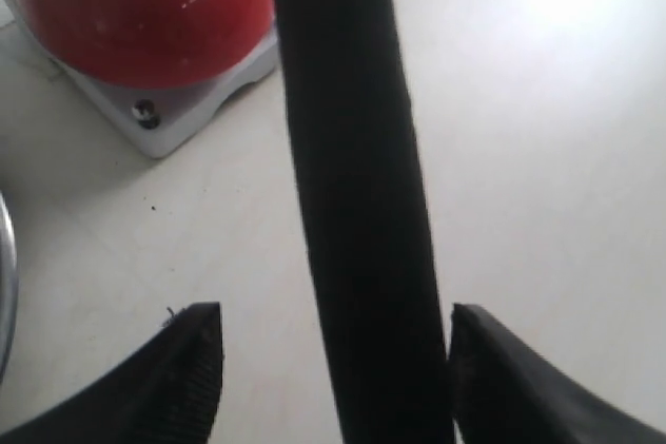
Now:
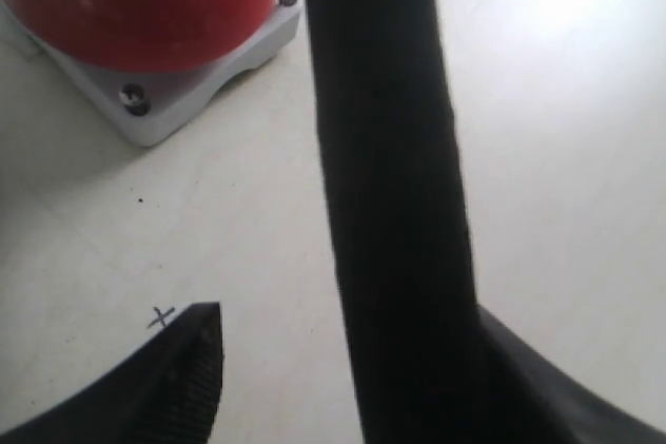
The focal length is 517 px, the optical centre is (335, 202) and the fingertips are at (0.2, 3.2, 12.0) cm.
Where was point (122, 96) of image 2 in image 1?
[135, 111]
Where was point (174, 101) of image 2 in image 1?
[182, 114]
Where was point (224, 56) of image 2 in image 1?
[227, 71]
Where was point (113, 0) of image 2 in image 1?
[124, 23]
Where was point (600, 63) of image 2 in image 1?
[593, 62]
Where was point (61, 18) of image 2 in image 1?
[79, 41]
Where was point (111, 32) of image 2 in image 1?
[122, 52]
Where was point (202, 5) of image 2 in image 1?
[204, 25]
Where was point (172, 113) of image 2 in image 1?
[180, 125]
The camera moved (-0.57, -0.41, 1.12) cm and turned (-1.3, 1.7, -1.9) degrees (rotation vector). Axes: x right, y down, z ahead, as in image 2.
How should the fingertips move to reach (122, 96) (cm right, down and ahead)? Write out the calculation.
Same point in image 1: (135, 111)
Lens distortion: small
Corrected for the turn = (135, 111) rotated by (1.3, -1.7, 1.9) degrees = (120, 91)
Parallax in y = 91 - 96 = -5 px, too small to triangulate
Depth: about 16.9 cm
Right of the camera = (x - centre x) * depth / focal length = (122 - 335) * 16.9 / 517 = -7.0 cm
Down from the camera = (y - centre y) * depth / focal length = (96 - 202) * 16.9 / 517 = -3.5 cm
From the fingertips = (right, down, depth) - fingertips = (-7.0, -3.5, 16.9) - (0.2, 3.2, 12.0) = (-7.2, -6.7, 4.9) cm
Between the fingers? no
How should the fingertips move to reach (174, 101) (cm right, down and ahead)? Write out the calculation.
Same point in image 1: (182, 114)
Lens distortion: small
Corrected for the turn = (182, 114) rotated by (1.3, -1.7, 1.9) degrees = (168, 96)
Parallax in x = 168 - 174 = -6 px, too small to triangulate
Depth: about 17.9 cm
Right of the camera = (x - centre x) * depth / focal length = (174 - 335) * 17.9 / 517 = -5.6 cm
Down from the camera = (y - centre y) * depth / focal length = (101 - 202) * 17.9 / 517 = -3.5 cm
From the fingertips = (right, down, depth) - fingertips = (-5.6, -3.5, 17.9) - (0.2, 3.2, 12.0) = (-5.8, -6.7, 5.9) cm
Between the fingers? no
